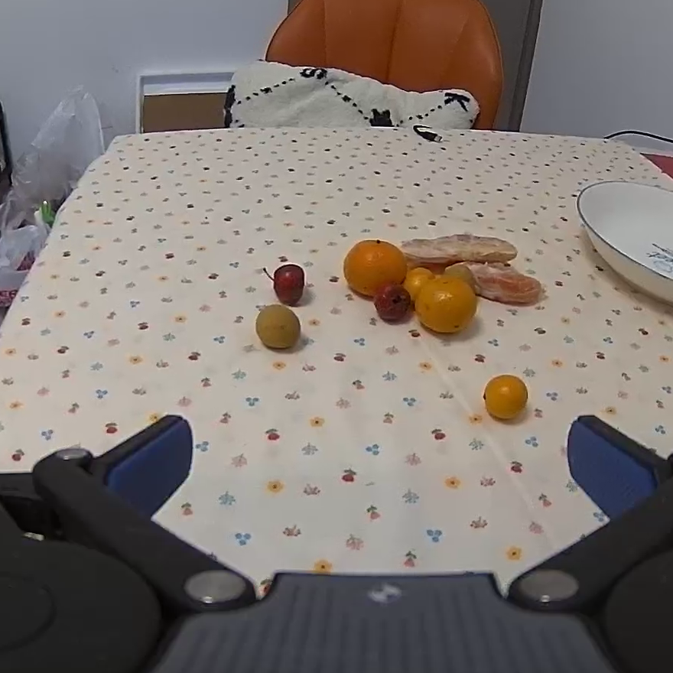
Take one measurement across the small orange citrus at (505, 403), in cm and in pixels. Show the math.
Real size: about 2.8 cm
Endpoints: (505, 374), (505, 422)
Apparent size = 422 - 374 = 48 px
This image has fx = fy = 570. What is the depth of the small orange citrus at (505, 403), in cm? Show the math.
Distance = focal length * real size / apparent size = 570 * 2.8 / 48 = 33.2 cm
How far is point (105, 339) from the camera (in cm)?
33.9
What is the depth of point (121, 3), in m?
1.550
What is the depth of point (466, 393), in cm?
33.7
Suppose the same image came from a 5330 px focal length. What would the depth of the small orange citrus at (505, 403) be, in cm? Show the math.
Distance = focal length * real size / apparent size = 5330 * 2.8 / 48 = 310.9 cm
